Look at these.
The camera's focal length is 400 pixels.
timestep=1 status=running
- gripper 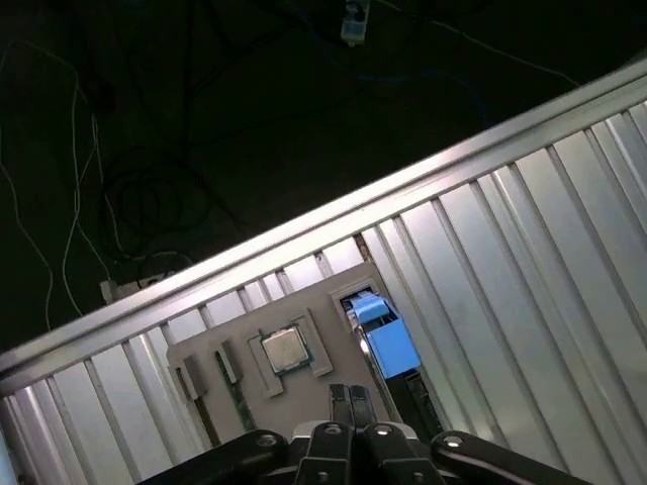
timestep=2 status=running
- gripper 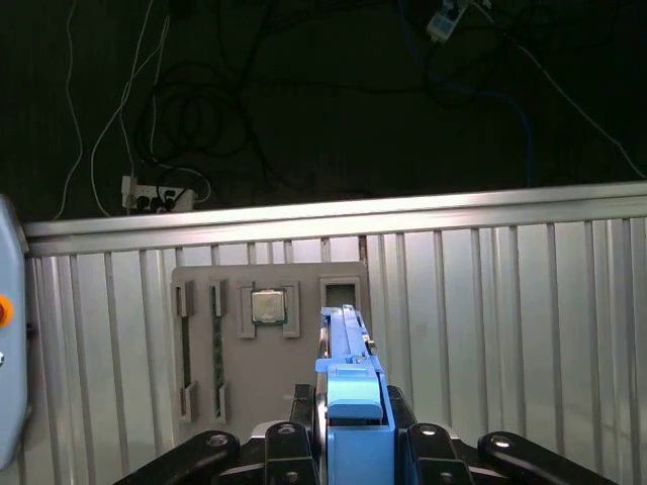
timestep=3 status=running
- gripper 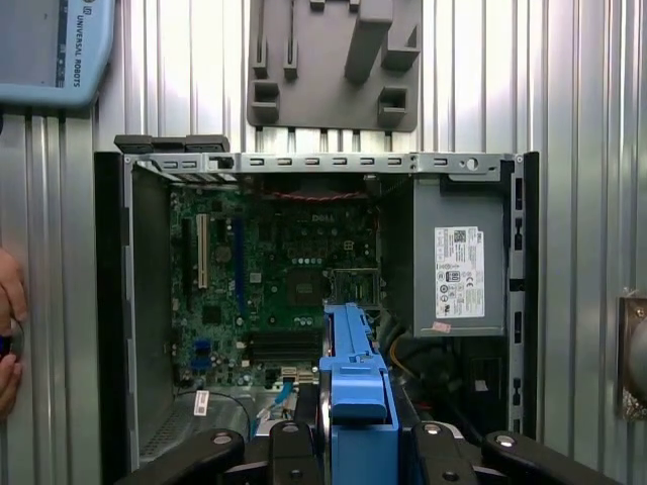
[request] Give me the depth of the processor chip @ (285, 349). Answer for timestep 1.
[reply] 13.7 inches.
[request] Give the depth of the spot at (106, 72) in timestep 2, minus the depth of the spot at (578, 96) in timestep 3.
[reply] 30.7 inches.
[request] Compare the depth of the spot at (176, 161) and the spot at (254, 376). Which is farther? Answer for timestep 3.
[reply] The spot at (254, 376).
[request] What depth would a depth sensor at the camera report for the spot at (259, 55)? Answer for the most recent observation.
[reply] 18.1 inches.
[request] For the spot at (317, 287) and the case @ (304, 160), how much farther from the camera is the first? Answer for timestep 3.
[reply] 6.2 inches.
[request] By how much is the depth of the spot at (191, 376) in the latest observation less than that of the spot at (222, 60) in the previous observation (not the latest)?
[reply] 31.0 inches.
